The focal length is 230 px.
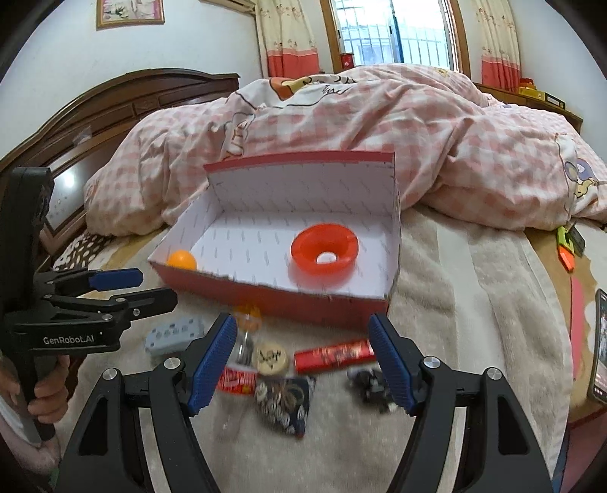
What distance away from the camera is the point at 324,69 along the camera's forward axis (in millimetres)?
2065

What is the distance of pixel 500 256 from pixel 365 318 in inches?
7.83

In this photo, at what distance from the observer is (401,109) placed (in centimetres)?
25.5

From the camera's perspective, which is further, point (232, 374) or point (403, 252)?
point (403, 252)

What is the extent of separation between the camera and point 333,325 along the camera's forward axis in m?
0.194

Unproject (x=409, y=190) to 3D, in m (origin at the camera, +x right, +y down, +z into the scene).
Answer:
(0.133, -0.071, 0.267)

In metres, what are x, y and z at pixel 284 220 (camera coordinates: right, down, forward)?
(-0.026, -0.037, 0.324)

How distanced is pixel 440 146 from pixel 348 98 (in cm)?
14.6

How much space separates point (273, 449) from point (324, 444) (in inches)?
1.48

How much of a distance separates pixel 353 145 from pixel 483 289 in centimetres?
23.6

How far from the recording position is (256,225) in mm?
329

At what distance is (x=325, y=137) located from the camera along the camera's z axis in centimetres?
30.0

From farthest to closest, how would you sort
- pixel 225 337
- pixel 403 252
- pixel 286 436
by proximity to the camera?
1. pixel 403 252
2. pixel 286 436
3. pixel 225 337

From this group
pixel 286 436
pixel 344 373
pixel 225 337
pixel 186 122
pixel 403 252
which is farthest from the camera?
pixel 186 122

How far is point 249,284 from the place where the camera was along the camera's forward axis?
18.8 cm

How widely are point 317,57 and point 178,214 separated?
2.562 m

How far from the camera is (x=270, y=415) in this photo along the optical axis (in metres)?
0.120

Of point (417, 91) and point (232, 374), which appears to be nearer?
point (232, 374)

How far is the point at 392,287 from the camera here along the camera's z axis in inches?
6.09

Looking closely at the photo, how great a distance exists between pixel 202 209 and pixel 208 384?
0.313m

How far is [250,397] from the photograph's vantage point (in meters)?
0.157

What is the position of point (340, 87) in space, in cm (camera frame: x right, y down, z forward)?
(5.8, -25.1, 30.3)

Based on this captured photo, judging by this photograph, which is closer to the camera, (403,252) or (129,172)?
(403,252)
